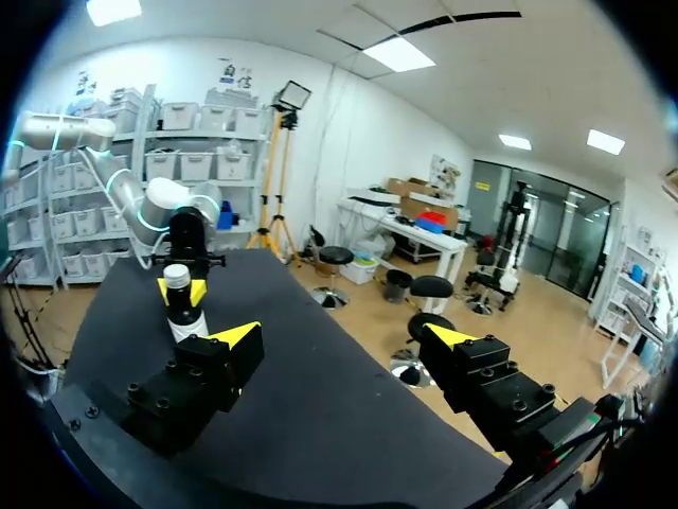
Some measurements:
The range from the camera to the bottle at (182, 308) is 25 cm.
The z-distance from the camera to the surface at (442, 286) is 130 cm.
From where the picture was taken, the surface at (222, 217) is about 168 cm away.
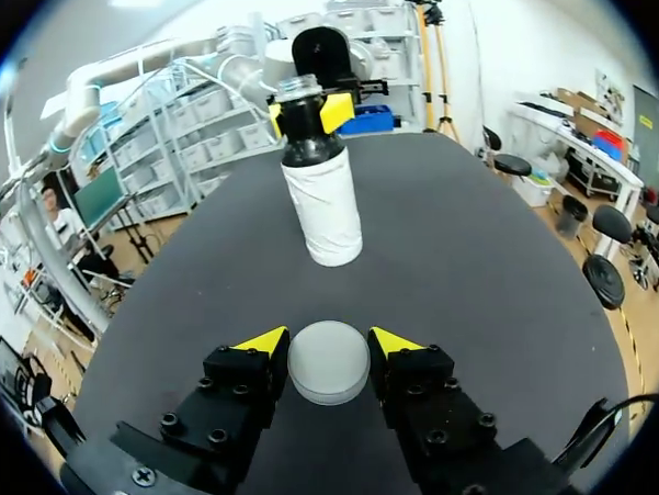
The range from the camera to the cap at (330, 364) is 9 cm.
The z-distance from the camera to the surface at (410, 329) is 18 cm.
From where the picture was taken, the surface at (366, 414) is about 13 cm away.
